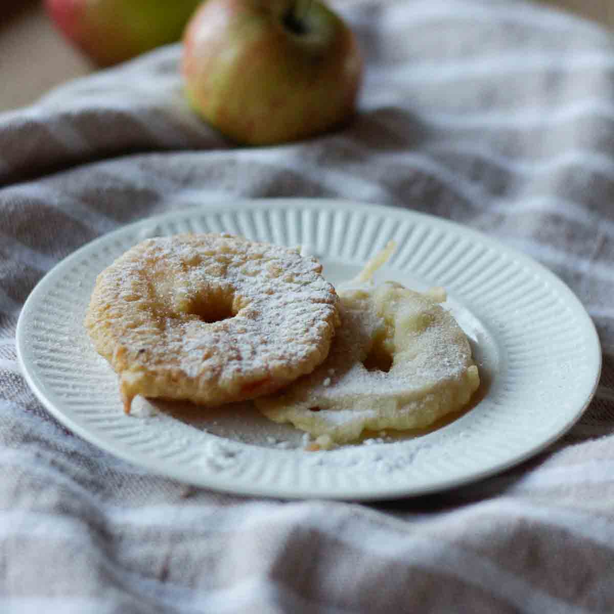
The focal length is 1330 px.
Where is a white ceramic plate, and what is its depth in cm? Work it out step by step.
Pixel: (266, 452)
Endpoints: (21, 366), (597, 353)
Apparent size = √((597 − 21)² + (366 − 353)²) = 576 px
True size ≈ 18.8 cm
Depth = focal length × true size ÷ apparent size = 1330 × 18.8 ÷ 576 = 43.4 cm
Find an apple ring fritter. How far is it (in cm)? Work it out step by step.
Pixel: (210, 319)
Endpoints: (85, 322), (337, 313)
Apparent size = √((337 − 85)² + (322 − 313)²) = 252 px
True size ≈ 8.2 cm
Depth = focal length × true size ÷ apparent size = 1330 × 8.2 ÷ 252 = 43.3 cm
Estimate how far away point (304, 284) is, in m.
0.45
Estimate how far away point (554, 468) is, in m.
0.41
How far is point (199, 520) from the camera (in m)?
0.38
